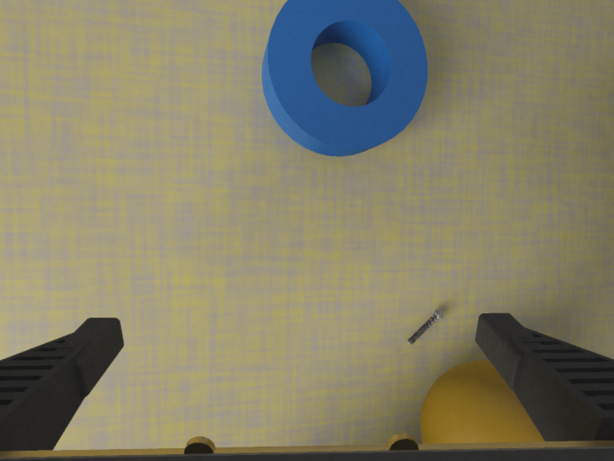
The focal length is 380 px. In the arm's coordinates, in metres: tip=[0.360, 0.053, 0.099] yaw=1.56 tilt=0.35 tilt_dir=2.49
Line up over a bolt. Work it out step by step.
Bolt: at (425, 326)
Spot straight below the gripper: (276, 296)
Gap right in the image ≈ 0.068 m
Gap up in the image ≈ -0.016 m
Image right, in the arm's axes = (cos(yaw), sin(yaw)) = (cos(1.56), sin(1.56)) = (0.011, 1.000)
Image up, in the arm's axes = (-sin(yaw), cos(yaw)) = (-1.000, 0.011)
Move = gap right * image right + gap up * image up = 0.068 * (0.011, 1.000) + (-0.016) * (-1.000, 0.011) = (0.017, 0.068) m
Target = tip + move = (0.360, 0.053) + (0.017, 0.068) = (0.377, 0.121) m
Length of the move = sqrt(0.017^2 + 0.068^2) = 0.070 m
Lined up before moving (within 0.02 m)? 0.070 >= 0.02, so no
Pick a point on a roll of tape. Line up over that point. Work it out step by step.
Roll of tape: at (383, 57)
Spot straight below the gripper: (276, 296)
Gap right in the image ≈ 0.042 m
Gap up in the image ≈ 0.097 m
Image right, in the arm's axes = (cos(yaw), sin(yaw)) = (cos(1.56), sin(1.56)) = (0.011, 1.000)
Image up, in the arm's axes = (-sin(yaw), cos(yaw)) = (-1.000, 0.011)
Move = gap right * image right + gap up * image up = 0.042 * (0.011, 1.000) + 0.097 * (-1.000, 0.011) = (-0.097, 0.043) m
Target = tip + move = (0.360, 0.053) + (-0.097, 0.043) = (0.263, 0.096) m
Length of the move = sqrt((-0.097)^2 + 0.043^2) = 0.106 m
Lined up before moving (within 0.02 m)? 0.106 >= 0.02, so no
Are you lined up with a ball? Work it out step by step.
Ball: at (474, 408)
Spot straight below the gripper: (276, 296)
Gap right in the image ≈ 0.066 m
Gap up in the image ≈ -0.035 m
Image right, in the arm's axes = (cos(yaw), sin(yaw)) = (cos(1.56), sin(1.56)) = (0.011, 1.000)
Image up, in the arm's axes = (-sin(yaw), cos(yaw)) = (-1.000, 0.011)
Move = gap right * image right + gap up * image up = 0.066 * (0.011, 1.000) + (-0.035) * (-1.000, 0.011) = (0.036, 0.066) m
Target = tip + move = (0.360, 0.053) + (0.036, 0.066) = (0.396, 0.119) m
Length of the move = sqrt(0.036^2 + 0.066^2) = 0.075 m
Lined up (within 0.02 m)? 0.075 >= 0.02, so no
